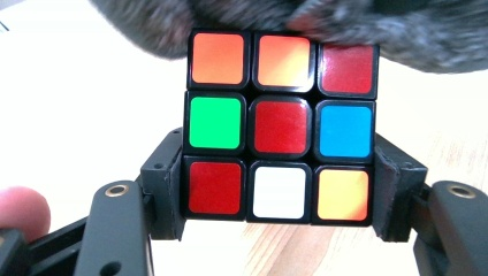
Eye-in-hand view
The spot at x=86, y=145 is 0.0 centimeters above the tabletop.
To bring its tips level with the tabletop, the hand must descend 8.0 centimeters.
